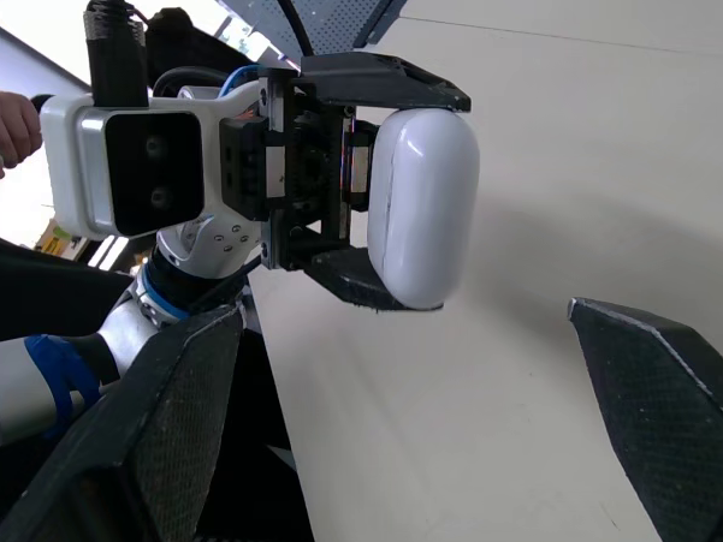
- the spot at (421,238) observed depth (millimeters): 109
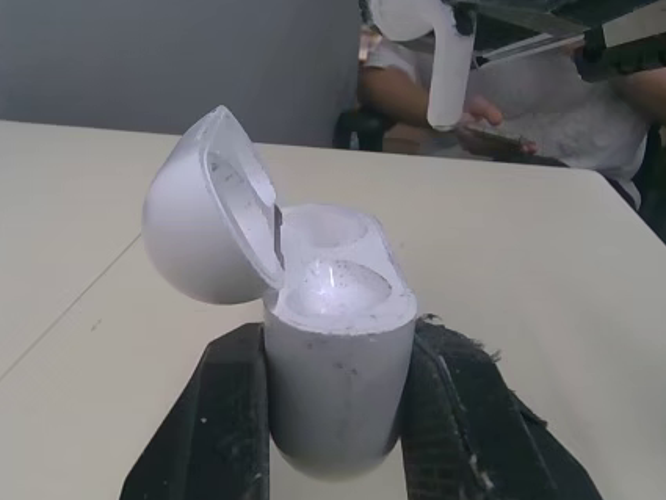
- the spot at (376,351) observed depth (millimeters): 76
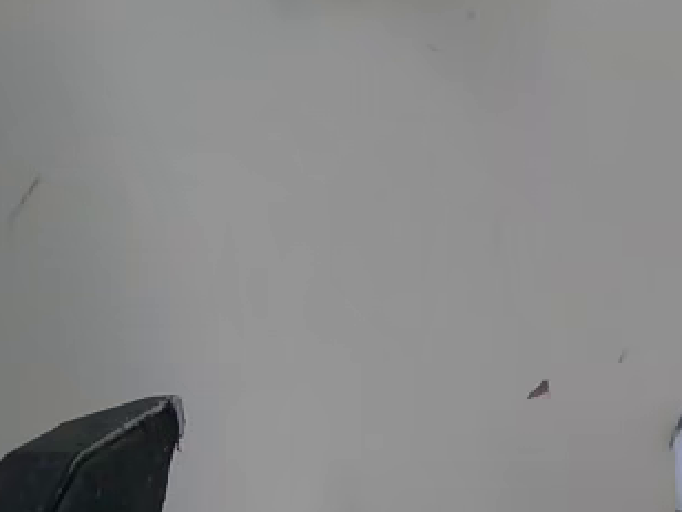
- the spot at (83,380) observed depth (millimeters): 223
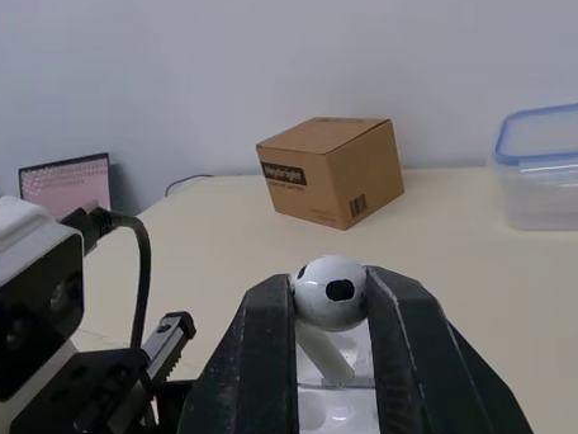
- the spot at (336,156) observed depth (millimeters): 548
